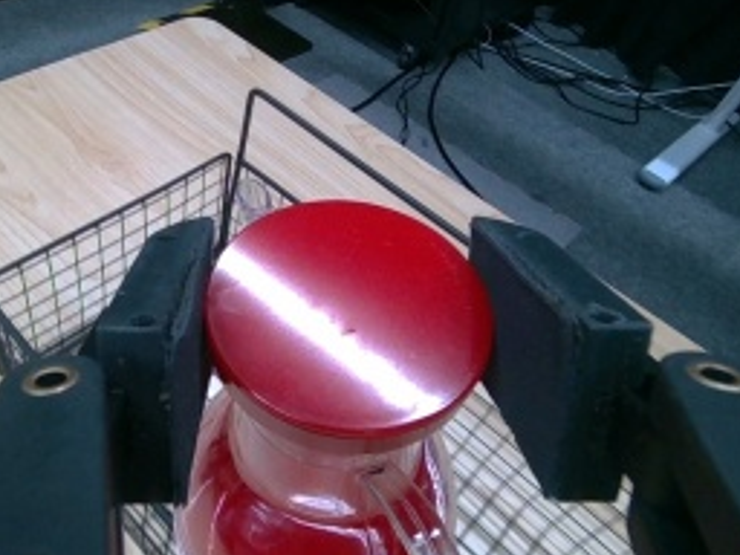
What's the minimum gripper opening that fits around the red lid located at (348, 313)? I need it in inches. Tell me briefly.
Side to side, the width of the red lid located at (348, 313) is about 1.4 in.
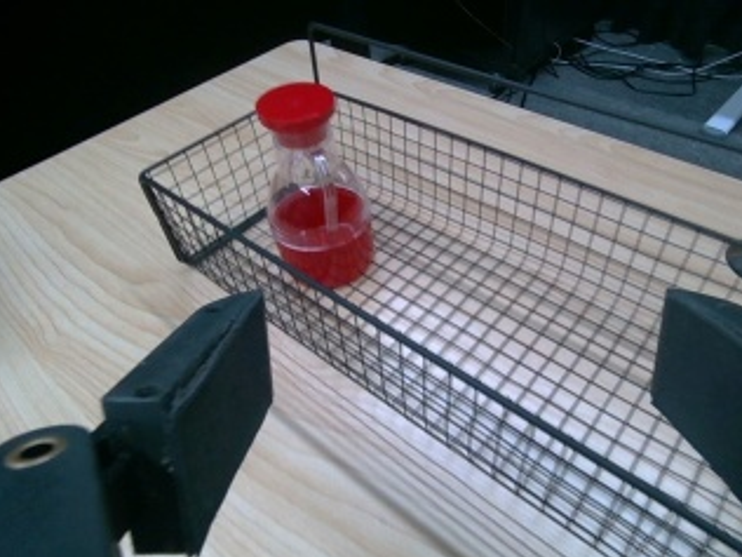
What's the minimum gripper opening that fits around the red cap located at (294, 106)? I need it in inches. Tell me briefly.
Side to side, the width of the red cap located at (294, 106) is about 1.5 in.
